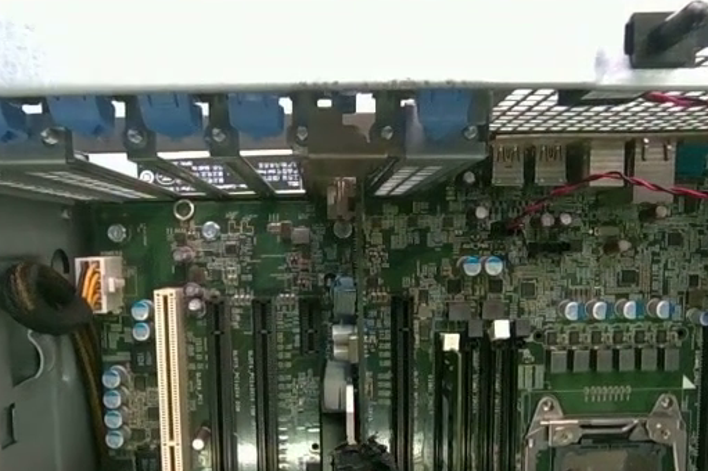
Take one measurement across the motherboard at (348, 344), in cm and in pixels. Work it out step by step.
Actual size ≈ 27.6 cm
Opposite edges: (102, 331), (704, 364)
Size in the image = sqrt((704 - 102)^2 + (364 - 331)^2) = 603 px
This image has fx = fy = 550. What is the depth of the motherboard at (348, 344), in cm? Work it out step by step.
Distance = focal length * actual size / size in the image = 550 * 27.6 / 603 = 25.2 cm
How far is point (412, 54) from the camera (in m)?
0.091
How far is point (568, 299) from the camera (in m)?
0.245
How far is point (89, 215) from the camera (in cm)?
24.0
